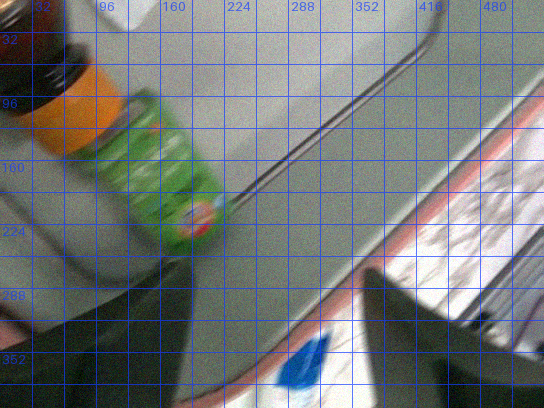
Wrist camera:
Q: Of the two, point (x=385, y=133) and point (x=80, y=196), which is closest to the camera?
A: Point (x=80, y=196).
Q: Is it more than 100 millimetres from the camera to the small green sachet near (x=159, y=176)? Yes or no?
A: Yes.
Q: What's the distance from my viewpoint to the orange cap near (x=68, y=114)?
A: 131 millimetres.
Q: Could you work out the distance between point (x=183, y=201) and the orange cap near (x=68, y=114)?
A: 58 millimetres.
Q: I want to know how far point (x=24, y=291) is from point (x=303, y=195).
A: 132 millimetres.
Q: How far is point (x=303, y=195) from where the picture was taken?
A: 213 millimetres.
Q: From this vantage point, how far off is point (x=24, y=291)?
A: 102 millimetres.
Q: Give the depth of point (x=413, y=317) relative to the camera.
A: 95 millimetres.
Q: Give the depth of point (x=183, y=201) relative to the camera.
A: 179 millimetres.
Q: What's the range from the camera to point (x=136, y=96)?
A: 176 millimetres.
